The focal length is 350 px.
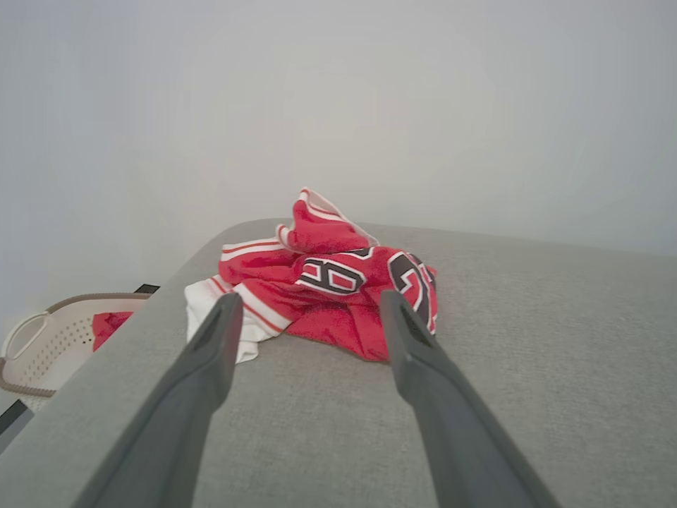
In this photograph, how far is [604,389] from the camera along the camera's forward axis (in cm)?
26.0

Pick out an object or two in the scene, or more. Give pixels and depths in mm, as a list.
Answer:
- garment (325,286): 268 mm

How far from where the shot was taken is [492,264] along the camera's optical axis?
0.40 meters

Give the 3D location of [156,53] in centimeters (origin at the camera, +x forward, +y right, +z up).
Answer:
(60.4, -33.8, 37.3)

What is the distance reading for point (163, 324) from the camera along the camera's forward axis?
0.33 m

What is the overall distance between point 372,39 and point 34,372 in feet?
3.09

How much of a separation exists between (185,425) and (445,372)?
2.12 inches

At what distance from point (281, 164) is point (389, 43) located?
28.3cm

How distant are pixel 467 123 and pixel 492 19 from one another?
5.84 inches

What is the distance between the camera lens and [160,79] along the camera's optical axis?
631 mm

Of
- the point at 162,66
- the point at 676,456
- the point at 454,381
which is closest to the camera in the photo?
the point at 454,381

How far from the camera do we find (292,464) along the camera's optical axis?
8.60 inches

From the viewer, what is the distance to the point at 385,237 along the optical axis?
46.1cm

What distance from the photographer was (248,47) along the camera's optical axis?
0.57 meters

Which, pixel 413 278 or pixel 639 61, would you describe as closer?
pixel 413 278

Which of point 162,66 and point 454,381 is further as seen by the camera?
point 162,66

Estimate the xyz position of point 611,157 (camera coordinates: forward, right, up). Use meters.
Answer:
(0.568, 0.439, 0.156)

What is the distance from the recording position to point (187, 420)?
0.06m
